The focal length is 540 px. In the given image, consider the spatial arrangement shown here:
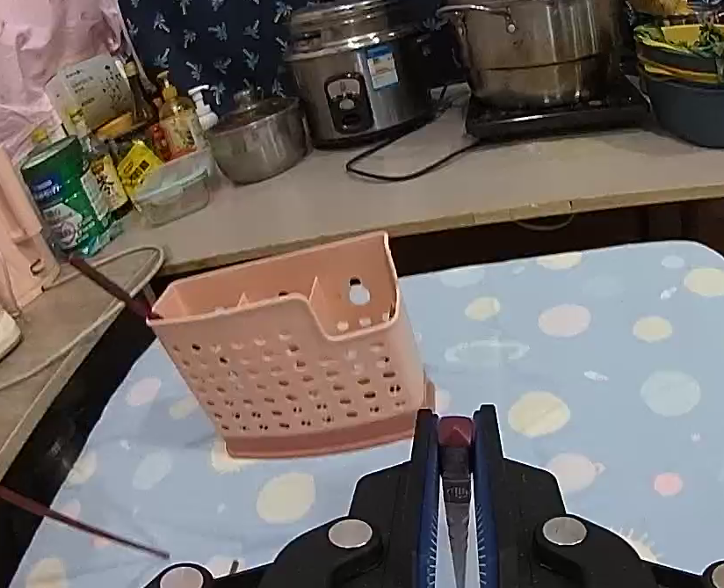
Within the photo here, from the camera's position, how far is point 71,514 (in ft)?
1.462

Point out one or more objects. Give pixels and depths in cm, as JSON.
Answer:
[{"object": "pink perforated basket", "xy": [278, 372], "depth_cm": 38.8}, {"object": "counter", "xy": [540, 195], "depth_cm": 61.2}]

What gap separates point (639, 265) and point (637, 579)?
50.6 centimetres

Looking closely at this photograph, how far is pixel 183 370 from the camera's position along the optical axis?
1.340 feet

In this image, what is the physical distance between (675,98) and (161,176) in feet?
2.826

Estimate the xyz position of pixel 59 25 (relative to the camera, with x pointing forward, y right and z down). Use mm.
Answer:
(982, -711, -587)

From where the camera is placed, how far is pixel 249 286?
424 millimetres

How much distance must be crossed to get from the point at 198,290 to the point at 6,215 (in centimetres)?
51.9

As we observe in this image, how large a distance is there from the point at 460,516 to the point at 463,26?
0.765 m

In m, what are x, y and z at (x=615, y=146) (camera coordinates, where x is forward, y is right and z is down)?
(0.681, 0.348, -0.209)

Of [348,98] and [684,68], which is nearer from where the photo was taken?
[684,68]

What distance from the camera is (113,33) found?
1.172 meters

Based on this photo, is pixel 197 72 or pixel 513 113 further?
pixel 197 72

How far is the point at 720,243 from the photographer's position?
0.669 meters

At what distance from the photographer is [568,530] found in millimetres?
69

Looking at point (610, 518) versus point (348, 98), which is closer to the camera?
point (610, 518)

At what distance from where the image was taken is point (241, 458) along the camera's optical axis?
44.7cm

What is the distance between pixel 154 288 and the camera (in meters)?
0.832
